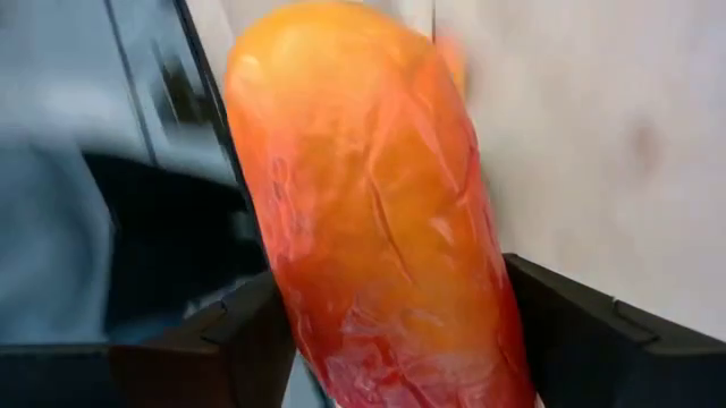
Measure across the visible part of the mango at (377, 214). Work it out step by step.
True span ≈ 4.5 cm
Opposite edges: (266, 245), (484, 186)
Span in pixels = √((484 - 266)² + (245 - 186)²) = 226 px
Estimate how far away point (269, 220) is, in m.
0.070
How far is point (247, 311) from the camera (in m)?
0.069
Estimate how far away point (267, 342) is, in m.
0.074
